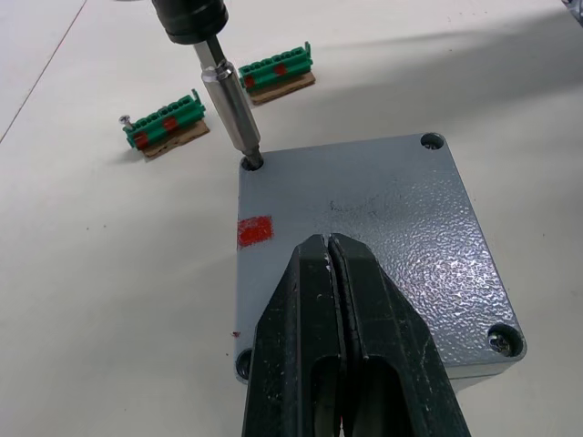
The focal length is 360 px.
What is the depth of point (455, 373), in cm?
9.0
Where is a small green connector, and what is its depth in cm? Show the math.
Position in the image: (284, 66)
Opposite edges: (272, 57), (282, 81)
Size in the image = √((282 − 272)² + (81 − 57)²) = 26 px
Real size ≈ 1.5 cm
Depth = focal length × real size / size in the image = 360 × 1.5 / 26 = 20.8 cm
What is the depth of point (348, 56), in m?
0.227
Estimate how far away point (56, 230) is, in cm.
17.7
